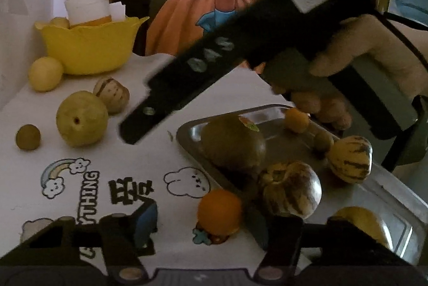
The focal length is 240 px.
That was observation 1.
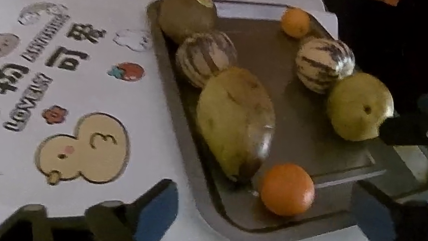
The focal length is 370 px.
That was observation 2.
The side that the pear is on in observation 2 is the right.
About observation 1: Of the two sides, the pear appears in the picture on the left.
